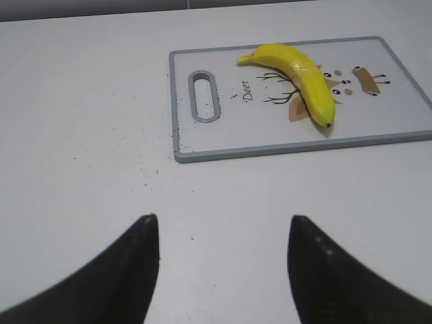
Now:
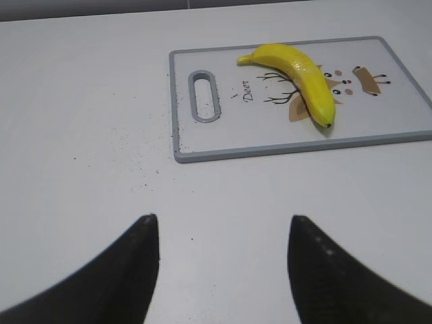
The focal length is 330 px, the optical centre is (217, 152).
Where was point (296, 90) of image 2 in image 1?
[296, 90]
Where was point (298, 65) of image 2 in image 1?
[297, 65]
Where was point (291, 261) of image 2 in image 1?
on the gripper
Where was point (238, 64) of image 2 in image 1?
[238, 64]
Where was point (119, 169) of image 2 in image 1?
[119, 168]
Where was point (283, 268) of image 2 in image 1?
[282, 267]
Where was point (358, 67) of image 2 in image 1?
[357, 68]
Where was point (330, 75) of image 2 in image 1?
[330, 76]
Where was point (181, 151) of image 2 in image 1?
[181, 151]
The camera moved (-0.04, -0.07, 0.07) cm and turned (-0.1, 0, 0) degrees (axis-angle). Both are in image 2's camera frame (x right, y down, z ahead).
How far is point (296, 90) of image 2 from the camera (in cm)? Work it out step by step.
Match in image 1: (296, 90)
Lens distortion: small
Corrected for the turn = (296, 90) rotated by (0.1, 0, 0) degrees = (296, 89)
Disparity in y = 89 - 90 = -1 px, too small to triangulate
Estimated depth ≈ 47.7 cm
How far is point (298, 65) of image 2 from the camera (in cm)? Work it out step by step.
Match in image 1: (297, 65)
Lens distortion: small
Corrected for the turn = (297, 65) rotated by (0.1, 0, 0) degrees = (297, 64)
Disparity in x = 297 - 298 = -1 px, too small to triangulate
Estimated depth ≈ 46.4 cm
